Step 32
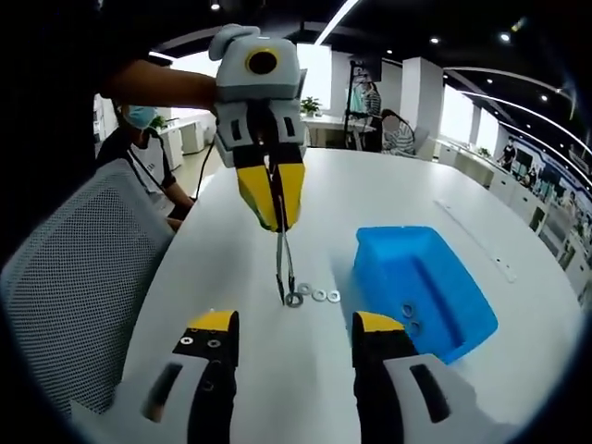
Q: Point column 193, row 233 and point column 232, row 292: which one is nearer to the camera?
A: Point column 232, row 292.
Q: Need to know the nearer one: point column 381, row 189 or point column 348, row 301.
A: Point column 348, row 301.
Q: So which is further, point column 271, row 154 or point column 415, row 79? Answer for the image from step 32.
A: Point column 415, row 79.
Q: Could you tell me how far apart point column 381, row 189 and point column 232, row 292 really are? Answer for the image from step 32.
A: About 41.1 cm.
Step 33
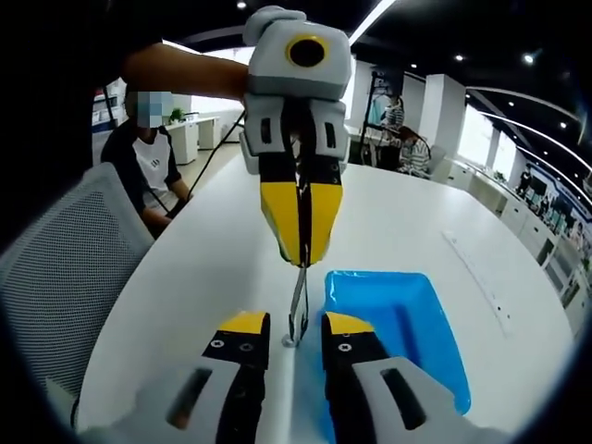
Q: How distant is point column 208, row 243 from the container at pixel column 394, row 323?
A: About 27.5 cm.
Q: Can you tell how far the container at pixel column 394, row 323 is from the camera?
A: About 18.5 cm.
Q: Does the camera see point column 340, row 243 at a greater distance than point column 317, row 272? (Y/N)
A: Y.
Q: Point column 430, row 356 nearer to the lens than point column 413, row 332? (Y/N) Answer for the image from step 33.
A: Y.
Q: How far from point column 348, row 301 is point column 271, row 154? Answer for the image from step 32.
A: About 16.4 cm.
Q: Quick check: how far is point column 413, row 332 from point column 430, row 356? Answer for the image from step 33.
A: About 4.1 cm.
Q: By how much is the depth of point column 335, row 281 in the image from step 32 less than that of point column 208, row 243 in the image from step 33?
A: 5.6 cm.
